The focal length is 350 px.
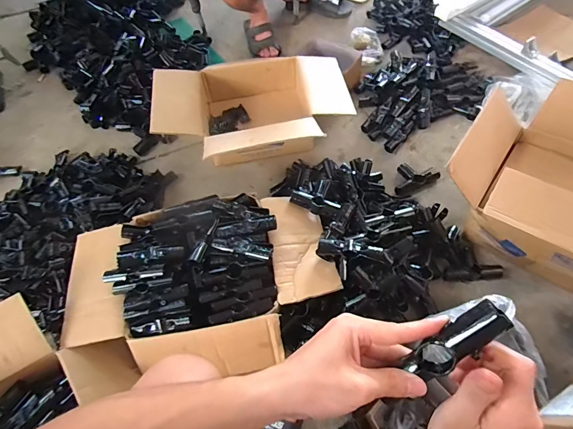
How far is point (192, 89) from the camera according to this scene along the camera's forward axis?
1.02m

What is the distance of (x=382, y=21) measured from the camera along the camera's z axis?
137.1 cm

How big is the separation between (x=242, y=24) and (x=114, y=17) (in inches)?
19.87

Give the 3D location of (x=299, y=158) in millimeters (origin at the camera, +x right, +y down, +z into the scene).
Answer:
(39, -169, 1069)

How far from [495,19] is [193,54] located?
1.13m

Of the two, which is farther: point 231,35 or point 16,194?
point 231,35

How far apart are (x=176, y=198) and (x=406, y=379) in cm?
89.0

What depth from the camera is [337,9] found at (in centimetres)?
148.2

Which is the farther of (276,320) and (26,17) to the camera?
(26,17)

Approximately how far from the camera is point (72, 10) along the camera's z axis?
1341 mm

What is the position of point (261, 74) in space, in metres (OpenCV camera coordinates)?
(-0.081, -0.465, 1.173)

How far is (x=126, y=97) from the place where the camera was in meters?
1.17

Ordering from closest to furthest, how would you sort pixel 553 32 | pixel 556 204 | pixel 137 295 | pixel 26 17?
pixel 137 295
pixel 556 204
pixel 553 32
pixel 26 17

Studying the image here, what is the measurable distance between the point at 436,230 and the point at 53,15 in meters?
1.65

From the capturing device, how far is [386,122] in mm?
1100

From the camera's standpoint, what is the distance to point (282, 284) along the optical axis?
0.74m

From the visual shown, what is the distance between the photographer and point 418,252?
87.2cm

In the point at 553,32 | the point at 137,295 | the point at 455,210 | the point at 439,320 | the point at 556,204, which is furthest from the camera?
the point at 553,32

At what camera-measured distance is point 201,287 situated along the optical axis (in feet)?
2.35

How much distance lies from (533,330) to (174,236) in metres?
0.82

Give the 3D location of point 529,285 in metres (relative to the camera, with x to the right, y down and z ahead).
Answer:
(0.569, 0.166, 0.830)

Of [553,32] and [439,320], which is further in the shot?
[553,32]

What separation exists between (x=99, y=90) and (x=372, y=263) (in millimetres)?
1060
